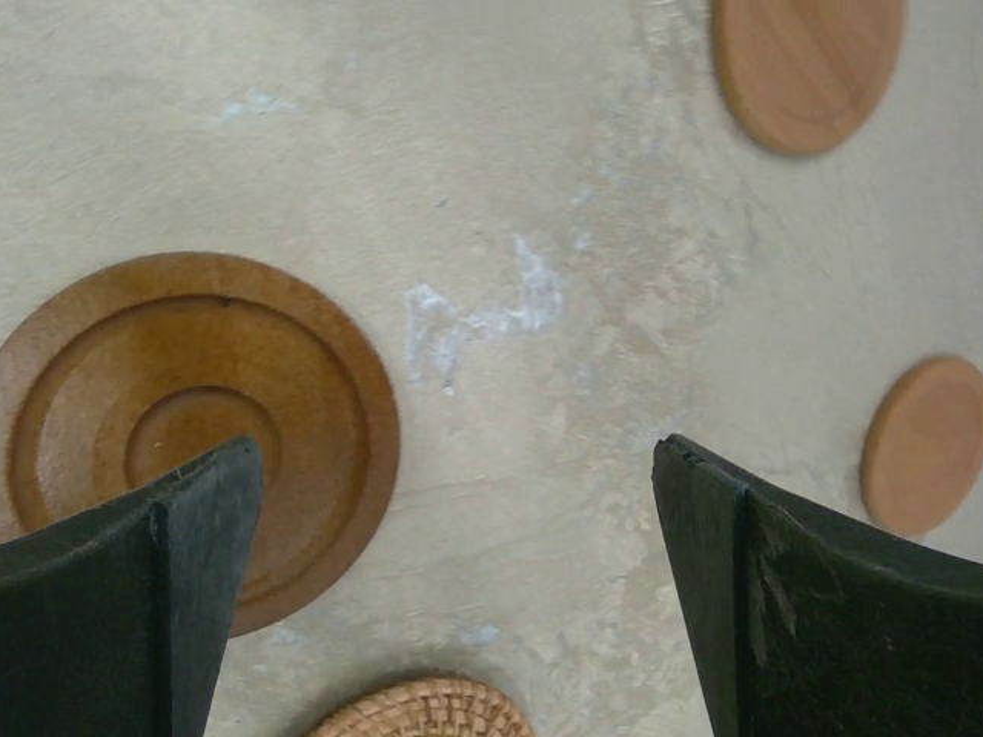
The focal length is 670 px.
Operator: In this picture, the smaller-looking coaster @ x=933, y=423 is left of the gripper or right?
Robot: right
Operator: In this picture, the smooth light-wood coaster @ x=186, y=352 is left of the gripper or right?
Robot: left
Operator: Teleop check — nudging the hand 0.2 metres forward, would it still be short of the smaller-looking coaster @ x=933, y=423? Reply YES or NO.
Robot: NO
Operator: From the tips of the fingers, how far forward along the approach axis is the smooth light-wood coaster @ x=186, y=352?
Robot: 33 millimetres
